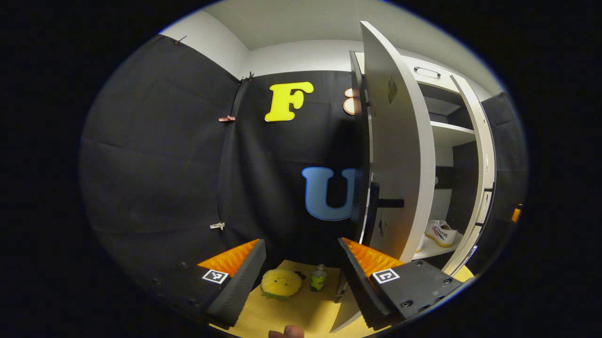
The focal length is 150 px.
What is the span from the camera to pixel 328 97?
2.627 ft

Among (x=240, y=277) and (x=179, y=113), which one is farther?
(x=179, y=113)

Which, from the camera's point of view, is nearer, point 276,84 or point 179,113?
point 179,113

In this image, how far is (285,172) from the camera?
32.21 inches

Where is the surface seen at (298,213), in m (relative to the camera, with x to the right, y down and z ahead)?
(-0.011, 0.273, 0.797)

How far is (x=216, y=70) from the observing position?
2.156 feet

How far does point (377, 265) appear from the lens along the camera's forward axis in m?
0.079

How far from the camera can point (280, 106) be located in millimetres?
850

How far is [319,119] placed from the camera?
80.5 cm

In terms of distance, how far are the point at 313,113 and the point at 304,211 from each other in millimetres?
630

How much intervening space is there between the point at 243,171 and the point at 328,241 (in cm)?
67.5

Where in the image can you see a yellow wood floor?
(301,310)

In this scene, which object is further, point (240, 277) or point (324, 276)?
point (324, 276)

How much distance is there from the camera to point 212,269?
7.1cm

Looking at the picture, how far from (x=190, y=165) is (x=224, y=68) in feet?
2.605

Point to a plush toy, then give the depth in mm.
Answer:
(281, 283), 439 mm

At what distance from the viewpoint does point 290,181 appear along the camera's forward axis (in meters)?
0.811

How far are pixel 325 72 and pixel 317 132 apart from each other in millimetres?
517

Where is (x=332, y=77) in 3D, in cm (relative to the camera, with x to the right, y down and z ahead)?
(20.9, -69.1, 79.7)
